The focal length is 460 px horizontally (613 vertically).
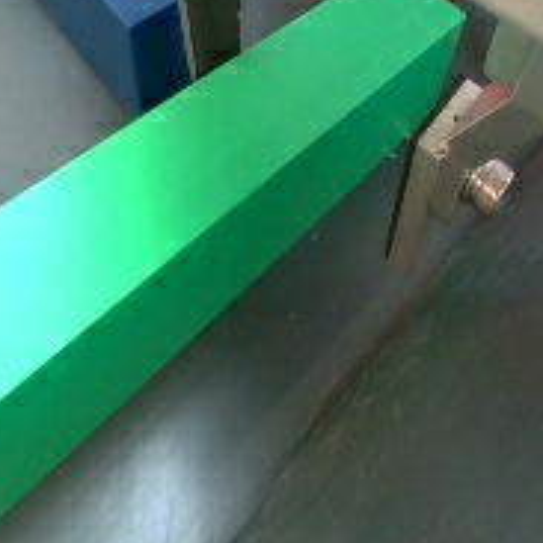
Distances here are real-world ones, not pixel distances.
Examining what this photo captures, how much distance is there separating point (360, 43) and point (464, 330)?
3.23 inches

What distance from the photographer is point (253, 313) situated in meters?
0.153

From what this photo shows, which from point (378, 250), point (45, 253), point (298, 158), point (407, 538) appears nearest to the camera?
point (407, 538)

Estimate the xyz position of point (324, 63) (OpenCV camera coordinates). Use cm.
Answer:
(1.8, -5.2, 15.3)

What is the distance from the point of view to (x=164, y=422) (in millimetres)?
136

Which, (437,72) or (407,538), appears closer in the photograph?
(407,538)

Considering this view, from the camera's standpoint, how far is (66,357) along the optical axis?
106 millimetres

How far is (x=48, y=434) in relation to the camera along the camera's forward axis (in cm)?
11.8

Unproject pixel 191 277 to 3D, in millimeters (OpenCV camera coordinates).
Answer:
(-22, 1, 128)

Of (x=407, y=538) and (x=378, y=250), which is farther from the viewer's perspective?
(x=378, y=250)

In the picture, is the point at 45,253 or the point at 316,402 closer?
the point at 45,253

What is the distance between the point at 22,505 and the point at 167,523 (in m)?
0.038

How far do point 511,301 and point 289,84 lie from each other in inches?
3.23

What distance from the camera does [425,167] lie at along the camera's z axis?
0.113 m

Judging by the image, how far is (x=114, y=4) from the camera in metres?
0.156

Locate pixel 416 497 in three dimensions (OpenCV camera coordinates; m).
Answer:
(0.031, 0.036, 0.099)

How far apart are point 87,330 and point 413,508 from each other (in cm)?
7.7

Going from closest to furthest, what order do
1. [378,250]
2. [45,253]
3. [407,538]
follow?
[407,538] < [45,253] < [378,250]

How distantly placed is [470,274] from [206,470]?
92 mm

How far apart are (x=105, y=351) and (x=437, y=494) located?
3.17 inches

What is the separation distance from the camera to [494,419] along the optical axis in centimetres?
10.3

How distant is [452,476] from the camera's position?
0.098m

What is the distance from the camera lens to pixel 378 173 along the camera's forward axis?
7.25 inches
